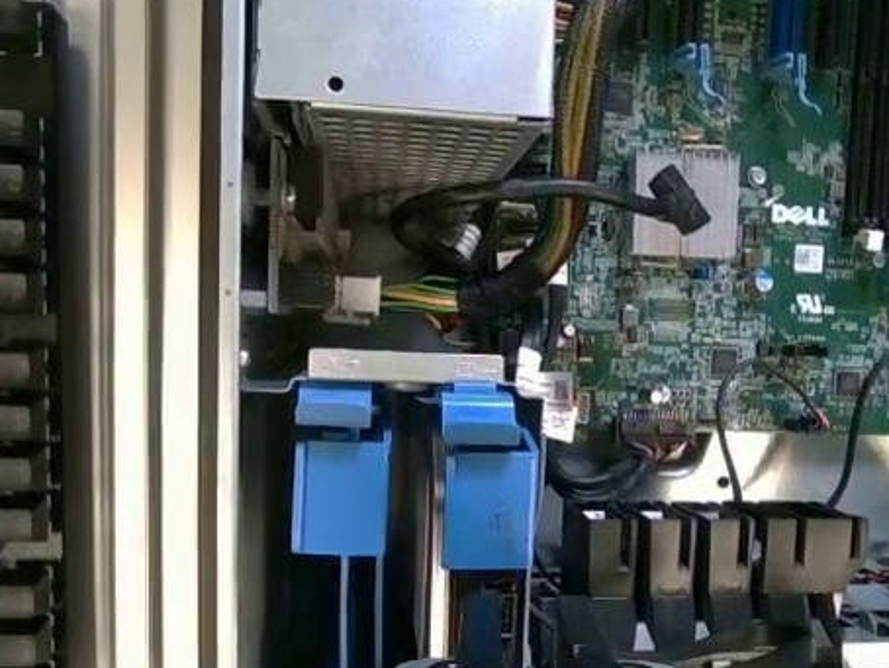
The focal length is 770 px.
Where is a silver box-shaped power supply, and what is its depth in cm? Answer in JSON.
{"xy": [402, 32], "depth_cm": 15.8}
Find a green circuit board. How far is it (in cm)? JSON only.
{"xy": [807, 294], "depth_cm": 33.2}
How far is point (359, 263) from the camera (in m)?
0.308
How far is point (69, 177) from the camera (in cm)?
30.4
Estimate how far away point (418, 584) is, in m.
0.197
